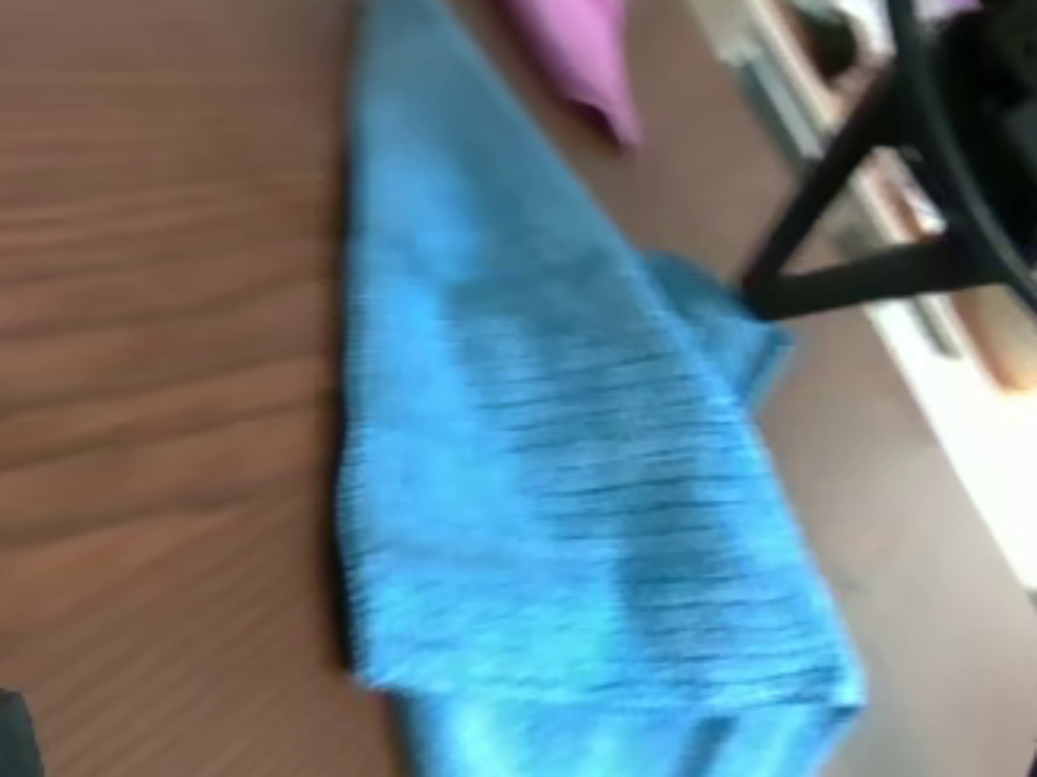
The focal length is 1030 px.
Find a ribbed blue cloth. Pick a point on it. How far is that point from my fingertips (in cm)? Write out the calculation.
Where the fingertips would meet: at (513, 750), depth ≈ 9.5 cm
Ribbed blue cloth: at (597, 626), depth ≈ 29.5 cm
Ahead = object depth − fingertip depth = 29.5 − 9.5 = 20.0 cm
Right of the fingertips ≈ 2.2 cm
Down from the fingertips ≈ 3.5 cm
Straight-line distance = √(ahead² + right² + down²) = √(20.0² + 2.2² + 3.5²) = 20.4 cm
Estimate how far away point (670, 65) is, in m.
0.774
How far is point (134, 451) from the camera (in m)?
0.244
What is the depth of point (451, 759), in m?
0.262
